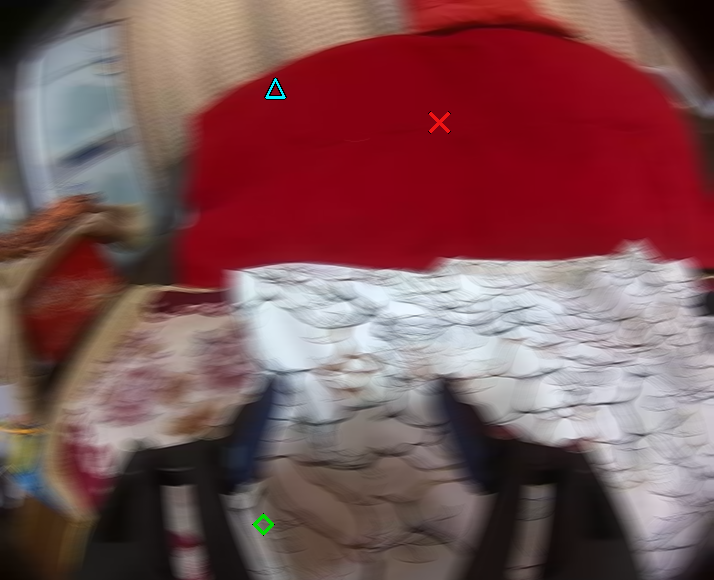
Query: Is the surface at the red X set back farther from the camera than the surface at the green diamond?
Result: yes
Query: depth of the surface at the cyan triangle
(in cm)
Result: I'd estimate 46.6 centimetres.
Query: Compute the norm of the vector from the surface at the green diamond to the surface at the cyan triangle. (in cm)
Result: Around 72.8 centimetres, point to point.
